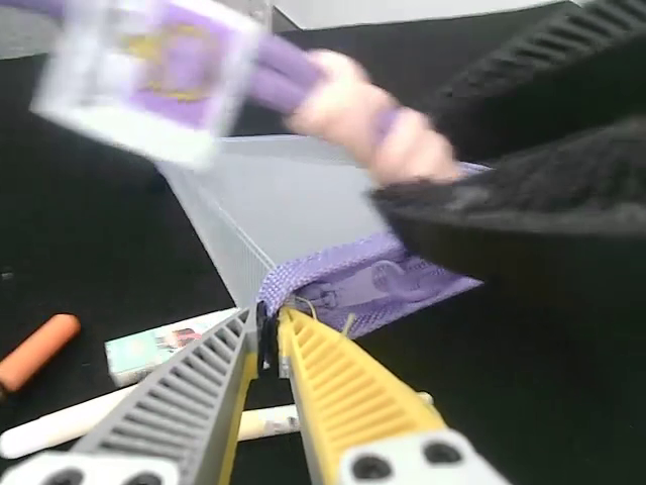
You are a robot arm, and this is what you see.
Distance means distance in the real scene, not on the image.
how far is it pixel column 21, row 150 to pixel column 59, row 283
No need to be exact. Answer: My estimate is 14 cm.
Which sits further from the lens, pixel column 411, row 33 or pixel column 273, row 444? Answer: Pixel column 411, row 33 is the farther one.
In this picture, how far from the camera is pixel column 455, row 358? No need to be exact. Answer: It's about 24 cm away.
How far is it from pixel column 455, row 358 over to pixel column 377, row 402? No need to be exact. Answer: They're about 17 cm apart.
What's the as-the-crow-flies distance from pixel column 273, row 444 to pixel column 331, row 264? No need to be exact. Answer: Straight line: 10 cm.
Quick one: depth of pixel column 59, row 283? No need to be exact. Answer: That's 26 cm.
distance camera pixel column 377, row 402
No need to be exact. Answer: Depth: 9 cm.
